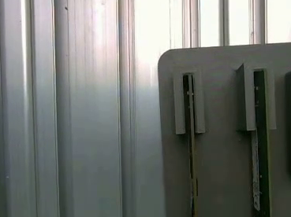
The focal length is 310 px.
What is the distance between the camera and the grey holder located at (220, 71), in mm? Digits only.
180
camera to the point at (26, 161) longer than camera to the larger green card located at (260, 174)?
Yes
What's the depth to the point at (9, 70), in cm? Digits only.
20.2
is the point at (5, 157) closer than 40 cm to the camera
Yes
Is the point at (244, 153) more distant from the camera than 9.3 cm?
Yes
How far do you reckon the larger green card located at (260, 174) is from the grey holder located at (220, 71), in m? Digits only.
0.063
